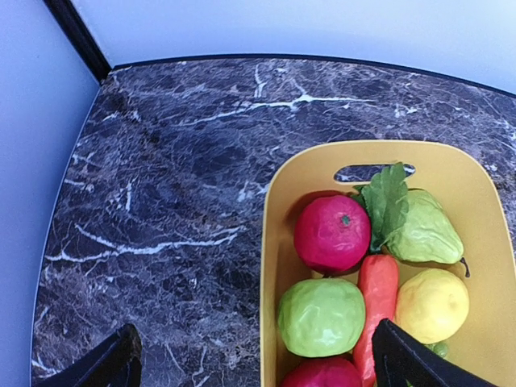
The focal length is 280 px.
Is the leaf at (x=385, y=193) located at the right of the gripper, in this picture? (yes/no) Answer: Yes.
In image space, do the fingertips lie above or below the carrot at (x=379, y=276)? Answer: The fingertips appear below the carrot at (x=379, y=276) in the picture.
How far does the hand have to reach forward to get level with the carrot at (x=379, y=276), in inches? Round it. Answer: 5 inches.
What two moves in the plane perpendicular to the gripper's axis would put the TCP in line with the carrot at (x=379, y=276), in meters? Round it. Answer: It's 0.12 meters right and 0.08 meters down.
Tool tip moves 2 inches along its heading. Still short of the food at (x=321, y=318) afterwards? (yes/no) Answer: Yes.
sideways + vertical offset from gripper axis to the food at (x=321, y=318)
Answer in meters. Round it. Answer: You'd move 0.05 meters right and 0.08 meters down.
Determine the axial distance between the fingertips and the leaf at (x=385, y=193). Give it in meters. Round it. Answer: Estimated 0.15 meters.
